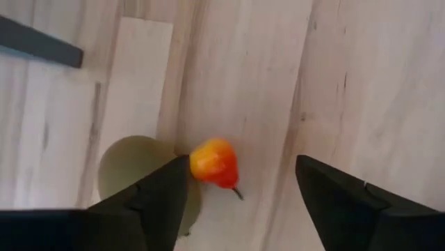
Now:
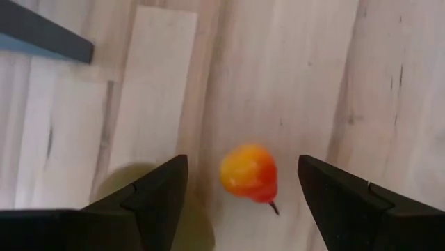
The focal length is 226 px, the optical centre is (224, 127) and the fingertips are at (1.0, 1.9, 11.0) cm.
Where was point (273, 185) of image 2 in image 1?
[235, 171]
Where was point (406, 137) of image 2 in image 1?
[349, 133]
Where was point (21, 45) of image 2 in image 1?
[20, 53]
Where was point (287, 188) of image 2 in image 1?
[250, 176]
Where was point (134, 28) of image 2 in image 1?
[118, 37]
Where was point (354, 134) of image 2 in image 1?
[307, 130]
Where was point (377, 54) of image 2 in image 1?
[325, 62]
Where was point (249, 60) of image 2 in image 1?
[217, 65]
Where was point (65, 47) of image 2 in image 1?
[58, 55]
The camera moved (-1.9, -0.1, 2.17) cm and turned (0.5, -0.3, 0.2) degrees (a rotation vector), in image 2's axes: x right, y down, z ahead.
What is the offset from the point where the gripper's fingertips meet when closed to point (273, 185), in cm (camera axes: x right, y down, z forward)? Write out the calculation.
Match in image 1: (235, 171)
Lens distortion: small
Corrected for the turn = (235, 171) rotated by (-0.5, 0.3, -0.2) degrees = (236, 173)
Disparity in x = 236 - 273 = -37 px
Pixels from centre = 236 - 224 = 12 px
Depth = (focal length * move right - pixels from centre * move ahead) / disparity = (226 * (-1.9) - 12 * 2.17) / (-37) = (-429.4 - 26.04) / (-37) = -455.44 / (-37) = 12.3 cm
Right of the camera = (x - centre x) * depth / focal length = (273 - 224) * 12.3 / 226 = 2.7 cm
Down from the camera = (y - centre y) * depth / focal length = (185 - 127) * 12.3 / 226 = 3.2 cm
Offset = (right, down, depth) - fingertips = (2.7, 3.2, 12.3) - (1.0, 1.9, 11.0) = (1.7, 1.3, 1.3) cm
If I closed now, would that point be between the fingertips? maybe
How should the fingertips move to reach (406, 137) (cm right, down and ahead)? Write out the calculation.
Match in image 1: (349, 133)
Lens distortion: small
Corrected for the turn = (349, 133) rotated by (-0.5, 0.3, -0.2) degrees = (351, 135)
Disparity in x = 351 - 406 = -55 px
Pixels from centre = 351 - 224 = 127 px
Depth = (focal length * move right - pixels from centre * move ahead) / disparity = (226 * (-1.9) - 127 * 2.17) / (-55) = (-429.4 - 275.59) / (-55) = -704.99 / (-55) = 12.8 cm
Right of the camera ≈ 10.5 cm
Down from the camera ≈ 0.6 cm
Offset = (right, down, depth) - fingertips = (10.5, 0.6, 12.8) - (1.0, 1.9, 11.0) = (9.5, -1.3, 1.8) cm
If I closed now, would that point be between the fingertips? no
